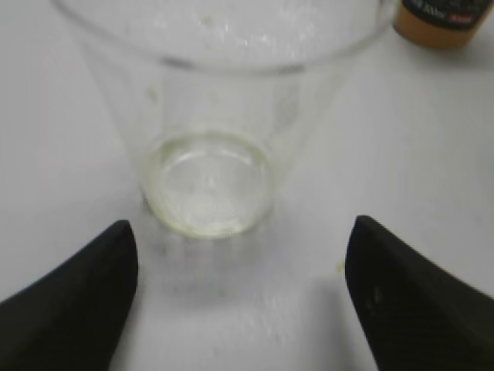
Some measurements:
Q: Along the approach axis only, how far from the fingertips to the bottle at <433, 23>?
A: The bottle at <433, 23>: 5.3 in.
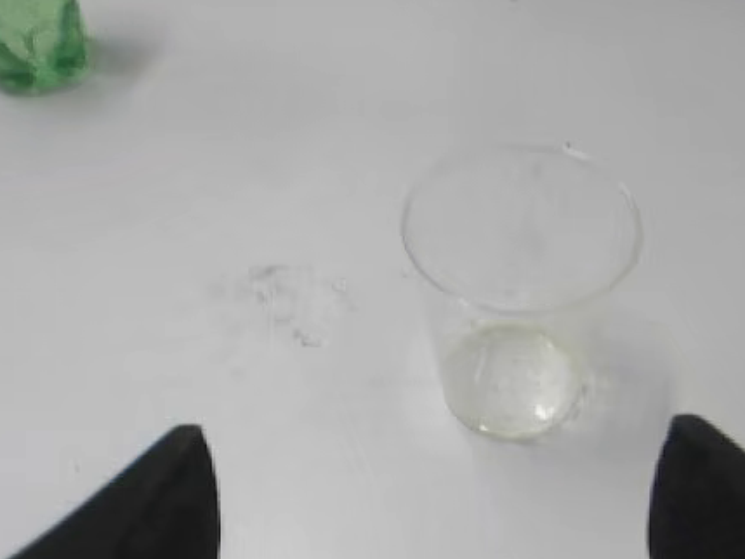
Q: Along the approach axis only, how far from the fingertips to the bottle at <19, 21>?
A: The bottle at <19, 21>: 13.8 in.
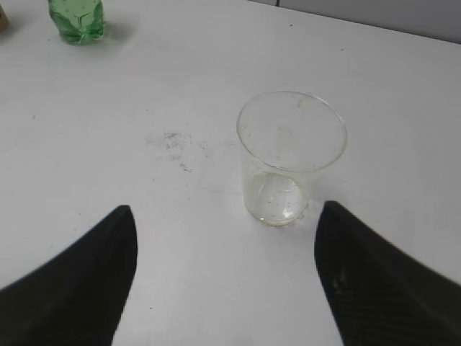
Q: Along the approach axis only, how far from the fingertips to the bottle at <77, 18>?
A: The bottle at <77, 18>: 13.5 in.
